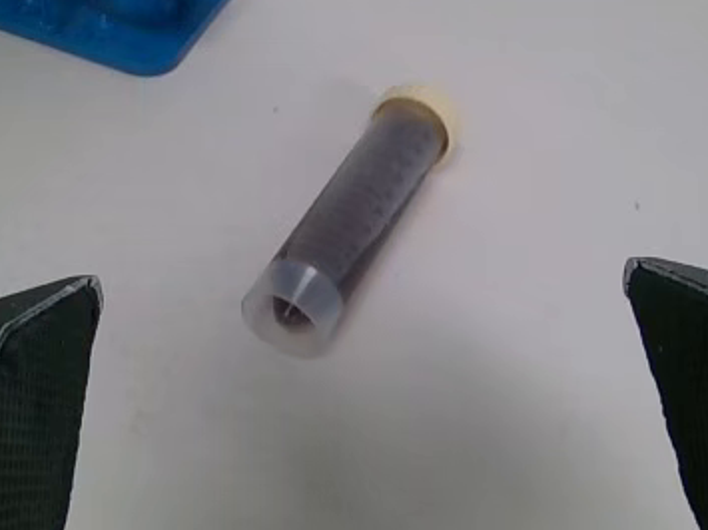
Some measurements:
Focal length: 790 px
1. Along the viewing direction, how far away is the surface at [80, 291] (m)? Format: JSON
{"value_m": 0.091}
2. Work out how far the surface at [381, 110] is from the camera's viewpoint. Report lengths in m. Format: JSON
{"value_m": 0.285}
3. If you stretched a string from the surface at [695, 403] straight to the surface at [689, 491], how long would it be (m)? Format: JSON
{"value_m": 0.010}
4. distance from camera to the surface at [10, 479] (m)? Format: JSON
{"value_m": 0.070}
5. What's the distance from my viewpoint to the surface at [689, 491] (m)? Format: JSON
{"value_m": 0.091}
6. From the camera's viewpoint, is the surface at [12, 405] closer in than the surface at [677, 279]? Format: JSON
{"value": true}
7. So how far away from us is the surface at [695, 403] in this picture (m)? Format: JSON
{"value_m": 0.089}
